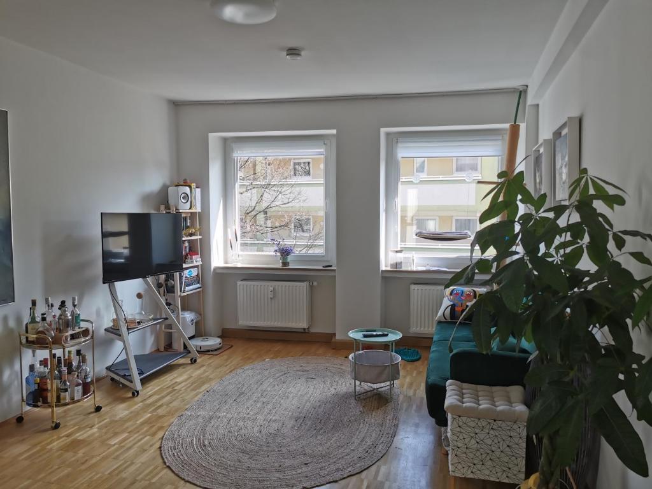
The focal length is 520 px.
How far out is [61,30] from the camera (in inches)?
127

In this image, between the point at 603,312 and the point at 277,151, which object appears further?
the point at 277,151

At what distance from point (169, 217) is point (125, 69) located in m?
1.26

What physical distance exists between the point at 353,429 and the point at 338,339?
78.6 inches

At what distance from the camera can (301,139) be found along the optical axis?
564 centimetres

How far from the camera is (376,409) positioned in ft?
12.1

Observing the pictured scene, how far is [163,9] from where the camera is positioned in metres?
2.87

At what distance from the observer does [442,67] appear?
4.07 meters

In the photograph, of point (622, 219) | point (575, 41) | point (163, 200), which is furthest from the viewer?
point (163, 200)

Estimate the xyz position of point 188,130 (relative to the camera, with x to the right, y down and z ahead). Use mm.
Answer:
(-1467, -1209, 5520)

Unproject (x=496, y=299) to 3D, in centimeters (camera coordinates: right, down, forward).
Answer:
(59, 19, 178)

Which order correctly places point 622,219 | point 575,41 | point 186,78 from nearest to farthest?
point 622,219 < point 575,41 < point 186,78

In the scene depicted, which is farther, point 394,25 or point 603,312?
point 394,25

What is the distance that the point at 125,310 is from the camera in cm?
465

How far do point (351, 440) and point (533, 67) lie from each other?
3.10m

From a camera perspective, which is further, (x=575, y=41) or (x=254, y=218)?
(x=254, y=218)

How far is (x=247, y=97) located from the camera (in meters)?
5.15

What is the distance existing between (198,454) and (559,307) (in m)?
2.31

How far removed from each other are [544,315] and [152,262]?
3.45 m

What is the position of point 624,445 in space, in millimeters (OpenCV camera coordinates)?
(812, 547, 1412)

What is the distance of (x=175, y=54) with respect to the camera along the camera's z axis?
3691 millimetres

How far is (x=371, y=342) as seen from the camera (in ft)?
12.3

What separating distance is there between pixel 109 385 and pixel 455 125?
3870 mm
